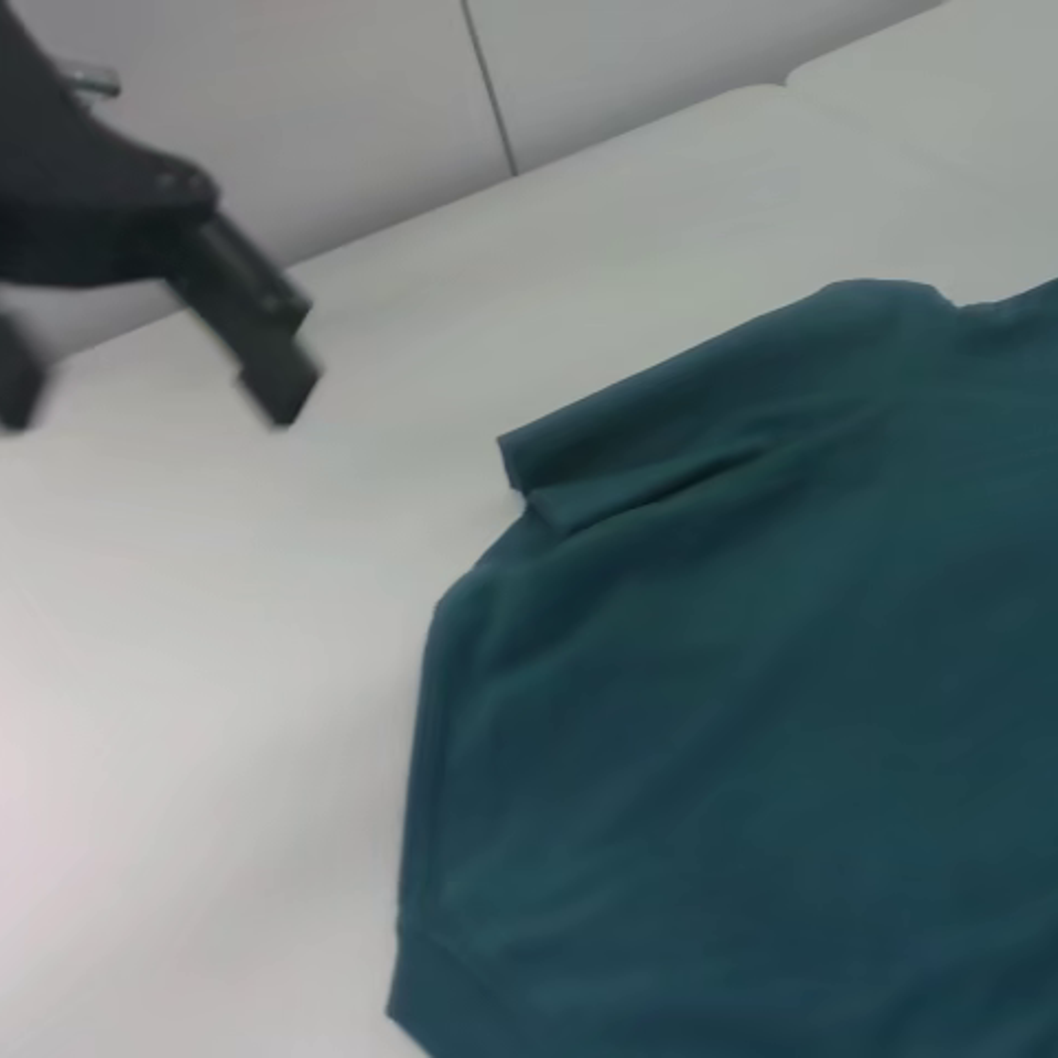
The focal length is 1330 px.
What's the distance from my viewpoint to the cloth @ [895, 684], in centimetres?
Roughly 41.6 centimetres.
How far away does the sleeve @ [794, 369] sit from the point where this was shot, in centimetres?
About 53.8 centimetres.
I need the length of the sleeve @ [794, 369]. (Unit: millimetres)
195 millimetres, roughly.
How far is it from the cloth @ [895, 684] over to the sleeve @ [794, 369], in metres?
About 0.168 metres, straight-line.
